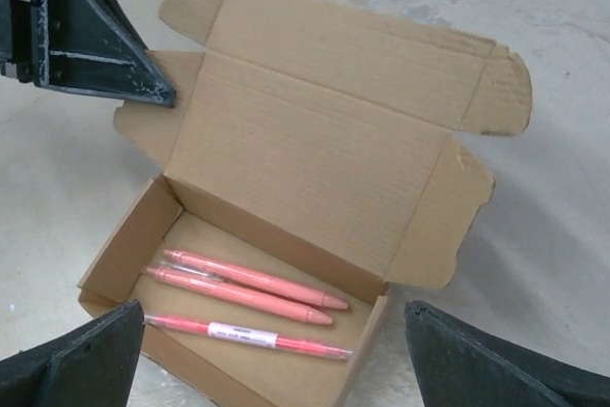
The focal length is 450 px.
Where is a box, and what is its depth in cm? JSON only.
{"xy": [322, 186], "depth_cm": 26.3}
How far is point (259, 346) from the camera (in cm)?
31.1
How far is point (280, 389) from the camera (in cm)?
29.7
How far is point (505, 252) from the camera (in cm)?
29.5
